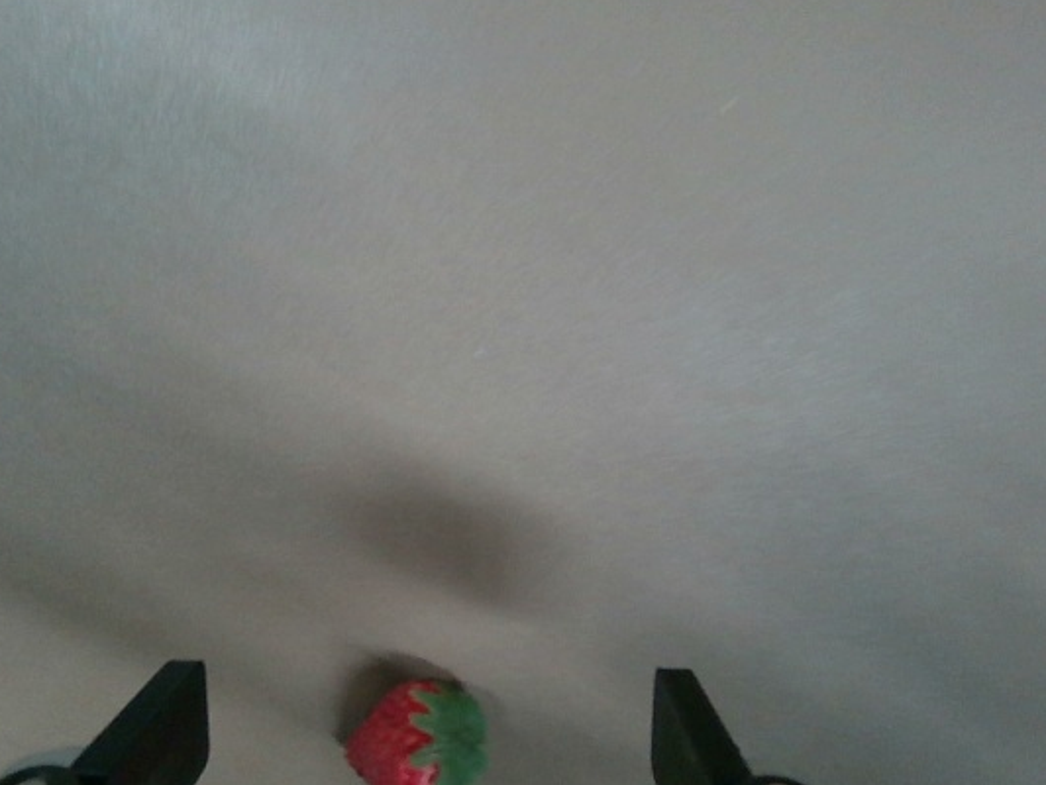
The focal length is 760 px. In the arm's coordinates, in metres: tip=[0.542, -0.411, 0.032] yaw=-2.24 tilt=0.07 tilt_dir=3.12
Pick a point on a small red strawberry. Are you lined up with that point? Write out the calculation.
Small red strawberry: at (418, 752)
Going straight down, the gripper lands at: (434, 640)
Offset right in the picture ≈ -0.005 m
Offset up in the picture ≈ -0.023 m
Picture right, in the arm's axes = (cos(yaw), sin(yaw)) = (cos(-2.24), sin(-2.24)) = (-0.620, -0.784)
Picture up, in the arm's axes = (-sin(yaw), cos(yaw)) = (0.784, -0.620)
Move = offset right × picture right + offset up × picture up = -0.005 × (-0.620, -0.784) + (-0.023) × (0.784, -0.620) = (-0.015, 0.018) m
New position = tip + move = (0.542, -0.411) + (-0.015, 0.018) = (0.527, -0.393) m
Length of the move = √((-0.015)² + 0.018²) = 0.023 m
Lined up (within 0.02 m)? 0.023 ≥ 0.02, so no
